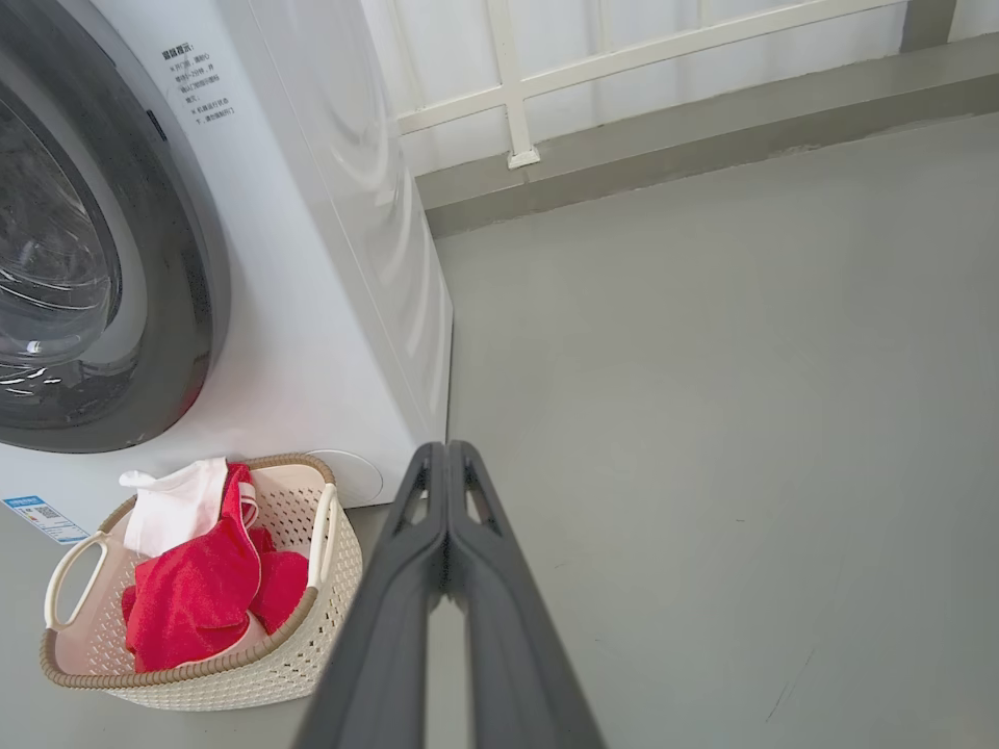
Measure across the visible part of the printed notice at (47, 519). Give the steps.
Actual size ≈ 10.4 cm
Endpoints: (16, 497), (77, 540)
Size in pixels = sqrt((77 - 16)^2 + (540 - 497)^2) = 75 px
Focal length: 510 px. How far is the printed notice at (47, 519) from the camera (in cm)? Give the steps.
Distance from the camera = focal length * actual size / size in pixels = 510 * 10.4 / 75 = 70.7 cm
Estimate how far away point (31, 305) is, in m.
0.54
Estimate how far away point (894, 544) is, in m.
0.43
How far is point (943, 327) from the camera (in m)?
0.59
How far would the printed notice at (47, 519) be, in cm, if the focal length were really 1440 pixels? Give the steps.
Distance from the camera = focal length * actual size / size in pixels = 1440 * 10.4 / 75 = 199.7 cm
